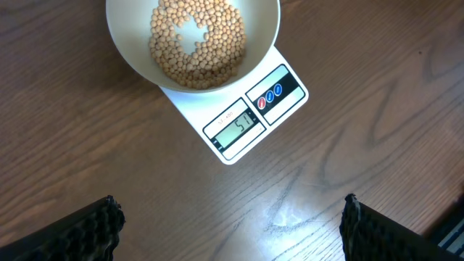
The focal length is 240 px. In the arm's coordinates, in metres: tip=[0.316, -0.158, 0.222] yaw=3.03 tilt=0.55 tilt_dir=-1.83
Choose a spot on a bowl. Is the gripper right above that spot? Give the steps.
Bowl: at (119, 29)
Spot straight below the gripper: (218, 169)
Error right in the picture ≈ -0.102 m
Error up in the picture ≈ 0.144 m
Picture right, in the arm's axes = (cos(yaw), sin(yaw)) = (cos(3.03), sin(3.03)) = (-0.994, 0.111)
Picture up, in the arm's axes = (-sin(yaw), cos(yaw)) = (-0.111, -0.994)
Move = error right · picture right + error up · picture up = -0.102 · (-0.994, 0.111) + 0.144 · (-0.111, -0.994) = (0.085, -0.154) m
Goal = tip + move = (0.316, -0.158) + (0.085, -0.154) = (0.401, -0.312) m
Distance to move = √(0.085² + (-0.154)²) = 0.176 m
Lined up (within 0.02 m)? 0.176 ≥ 0.02, so no
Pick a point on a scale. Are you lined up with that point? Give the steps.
Scale: at (250, 127)
Spot straight below the gripper: (218, 169)
Error right in the picture ≈ 0.041 m
Error up in the picture ≈ 0.057 m
Picture right, in the arm's axes = (cos(yaw), sin(yaw)) = (cos(3.03), sin(3.03)) = (-0.994, 0.111)
Picture up, in the arm's axes = (-sin(yaw), cos(yaw)) = (-0.111, -0.994)
Move = error right · picture right + error up · picture up = 0.041 · (-0.994, 0.111) + 0.057 · (-0.111, -0.994) = (-0.047, -0.052) m
Goal = tip + move = (0.316, -0.158) + (-0.047, -0.052) = (0.269, -0.210) m
Distance to move = √((-0.047)² + (-0.052)²) = 0.070 m
Lined up (within 0.02 m)? 0.070 ≥ 0.02, so no
